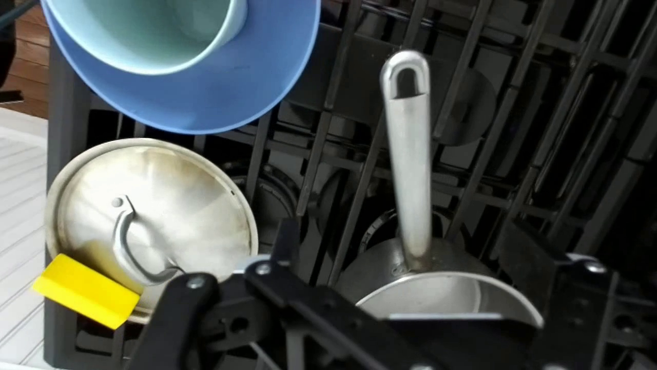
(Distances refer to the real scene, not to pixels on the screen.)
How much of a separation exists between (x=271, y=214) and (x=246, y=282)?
268 millimetres

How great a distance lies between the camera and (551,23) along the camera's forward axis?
12.68 inches

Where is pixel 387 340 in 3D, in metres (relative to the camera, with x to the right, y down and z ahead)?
(0.012, 0.031, 0.077)

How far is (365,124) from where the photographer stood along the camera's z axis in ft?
1.13

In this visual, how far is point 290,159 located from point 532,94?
0.751 feet

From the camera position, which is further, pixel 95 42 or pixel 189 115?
pixel 189 115

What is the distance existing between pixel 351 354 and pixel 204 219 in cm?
30.3

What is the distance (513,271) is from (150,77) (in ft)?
0.89

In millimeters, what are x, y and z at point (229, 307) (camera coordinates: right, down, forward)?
(-30, 35, 110)

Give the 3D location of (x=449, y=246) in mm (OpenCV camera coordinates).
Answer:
(110, 55, 350)

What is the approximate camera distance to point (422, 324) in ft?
0.31

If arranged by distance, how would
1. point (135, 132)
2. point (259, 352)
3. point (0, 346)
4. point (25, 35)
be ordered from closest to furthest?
point (259, 352) → point (135, 132) → point (0, 346) → point (25, 35)

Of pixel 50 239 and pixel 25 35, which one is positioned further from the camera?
pixel 25 35

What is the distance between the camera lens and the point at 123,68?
185mm

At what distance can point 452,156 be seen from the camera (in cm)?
35.6

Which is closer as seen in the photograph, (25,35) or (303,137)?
(303,137)

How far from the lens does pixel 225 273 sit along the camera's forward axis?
0.37 m

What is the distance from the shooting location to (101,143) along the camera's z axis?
0.34 meters

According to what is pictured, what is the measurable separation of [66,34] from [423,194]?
0.26m

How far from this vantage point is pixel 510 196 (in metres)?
0.37

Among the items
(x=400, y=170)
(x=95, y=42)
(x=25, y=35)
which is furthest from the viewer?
(x=25, y=35)

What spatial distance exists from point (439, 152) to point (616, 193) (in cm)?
17.9

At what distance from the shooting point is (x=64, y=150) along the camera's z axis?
0.33 meters
